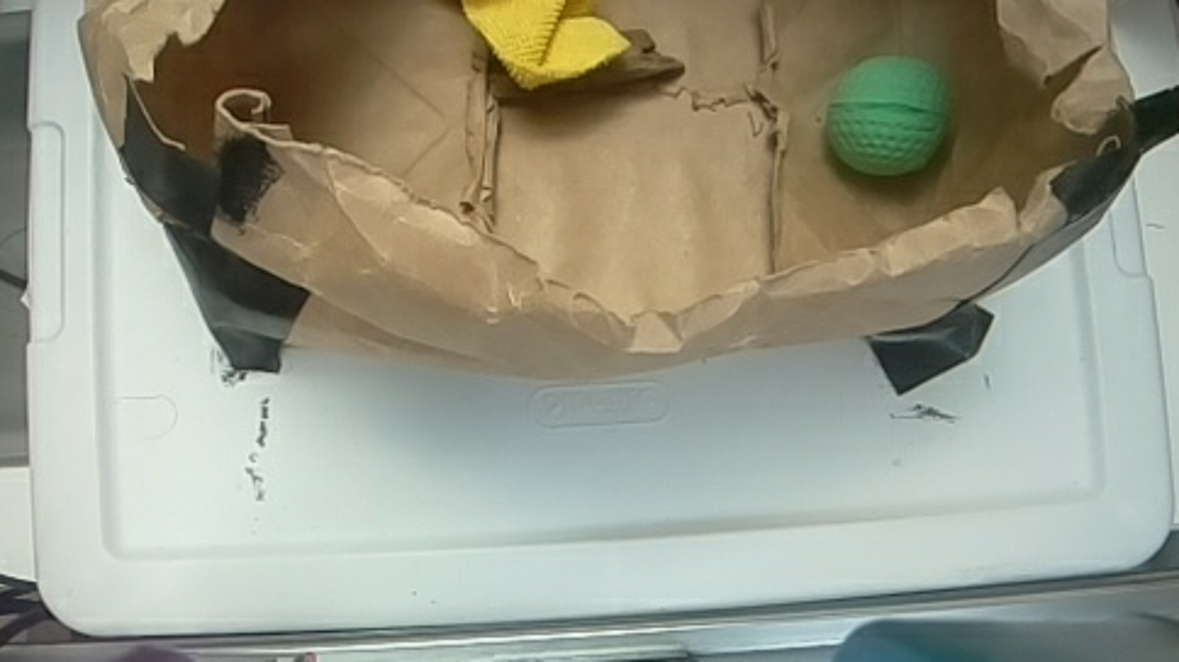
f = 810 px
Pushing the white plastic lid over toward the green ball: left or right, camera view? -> right
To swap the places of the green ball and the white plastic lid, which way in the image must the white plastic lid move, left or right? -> right
